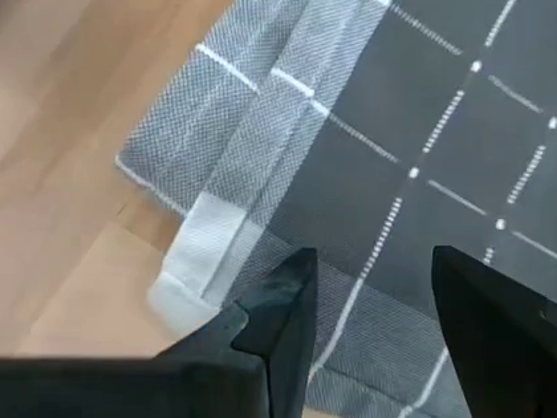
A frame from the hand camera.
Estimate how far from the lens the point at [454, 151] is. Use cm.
11.6 centimetres.
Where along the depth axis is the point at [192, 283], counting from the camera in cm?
10.9 centimetres.
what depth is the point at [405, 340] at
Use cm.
11.9 centimetres.
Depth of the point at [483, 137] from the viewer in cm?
11.6 centimetres.
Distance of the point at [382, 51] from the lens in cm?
11.2 centimetres.
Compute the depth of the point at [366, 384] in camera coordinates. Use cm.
11.8 centimetres.
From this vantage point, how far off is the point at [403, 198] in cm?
11.6 centimetres.
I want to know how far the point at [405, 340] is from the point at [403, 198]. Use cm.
4.0 centimetres.
